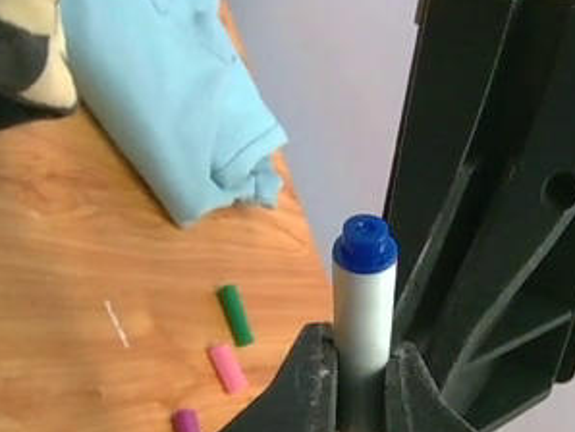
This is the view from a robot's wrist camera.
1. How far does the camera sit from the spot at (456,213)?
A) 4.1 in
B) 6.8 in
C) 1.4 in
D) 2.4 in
B
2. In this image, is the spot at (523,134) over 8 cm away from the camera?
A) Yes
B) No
A
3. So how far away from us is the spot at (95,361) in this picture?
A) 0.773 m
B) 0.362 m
B
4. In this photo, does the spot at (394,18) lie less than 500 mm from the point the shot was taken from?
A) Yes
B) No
B
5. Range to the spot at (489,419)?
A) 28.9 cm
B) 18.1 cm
B
